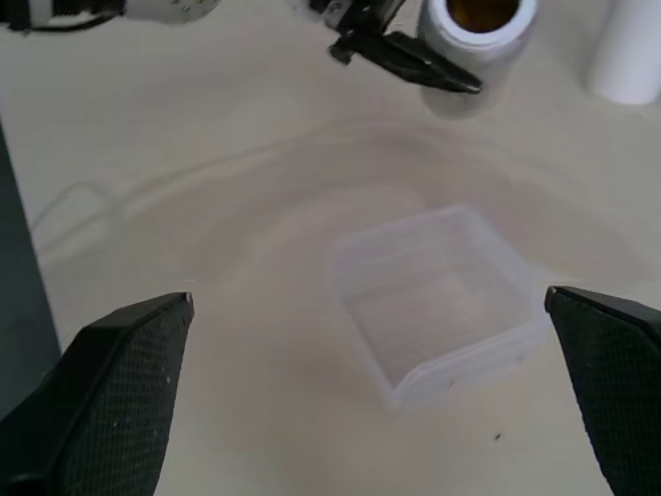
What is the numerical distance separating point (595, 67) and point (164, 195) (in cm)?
44.2

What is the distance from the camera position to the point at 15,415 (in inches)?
2.40

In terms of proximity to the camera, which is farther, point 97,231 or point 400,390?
point 97,231

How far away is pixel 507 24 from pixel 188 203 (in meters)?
0.26

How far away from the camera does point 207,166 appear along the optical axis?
44.1 cm

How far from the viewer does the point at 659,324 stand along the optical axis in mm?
73

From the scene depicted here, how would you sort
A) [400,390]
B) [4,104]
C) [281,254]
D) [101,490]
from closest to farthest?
[101,490] → [400,390] → [281,254] → [4,104]

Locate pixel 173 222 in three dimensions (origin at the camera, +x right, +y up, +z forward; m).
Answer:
(-0.115, 0.019, 0.390)

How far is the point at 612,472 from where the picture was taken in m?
0.08

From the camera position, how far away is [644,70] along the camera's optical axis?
51.6 cm

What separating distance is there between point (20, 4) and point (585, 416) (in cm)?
30.9

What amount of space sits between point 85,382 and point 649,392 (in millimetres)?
73

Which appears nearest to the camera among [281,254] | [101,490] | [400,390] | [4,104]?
[101,490]

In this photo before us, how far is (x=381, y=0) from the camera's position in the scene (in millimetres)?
284

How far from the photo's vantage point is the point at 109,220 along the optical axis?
0.39 metres

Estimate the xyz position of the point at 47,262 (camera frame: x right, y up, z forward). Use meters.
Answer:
(-0.193, -0.009, 0.360)

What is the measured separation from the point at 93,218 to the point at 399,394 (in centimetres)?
26.3

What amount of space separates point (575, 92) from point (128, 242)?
46.1 centimetres

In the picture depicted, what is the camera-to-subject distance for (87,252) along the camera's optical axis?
0.37 metres

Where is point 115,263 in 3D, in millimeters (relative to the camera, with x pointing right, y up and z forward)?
(-146, -10, 360)

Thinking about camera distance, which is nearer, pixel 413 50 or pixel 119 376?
pixel 119 376

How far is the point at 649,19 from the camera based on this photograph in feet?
1.61

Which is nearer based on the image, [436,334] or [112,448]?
[112,448]
